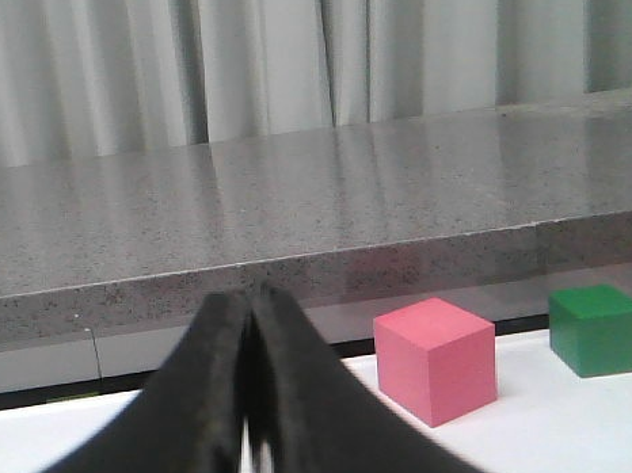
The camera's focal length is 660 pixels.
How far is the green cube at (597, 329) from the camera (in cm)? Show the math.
Physical span ≈ 6.9 cm
Edges: (596, 285), (600, 375)
Span in the image = sqrt((600 - 596)^2 + (375 - 285)^2) = 90 px
Depth = focal length * physical span / span in the image = 660 * 6.9 / 90 = 50.6 cm
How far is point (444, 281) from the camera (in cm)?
56.1
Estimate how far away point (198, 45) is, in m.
1.169
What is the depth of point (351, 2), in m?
1.142
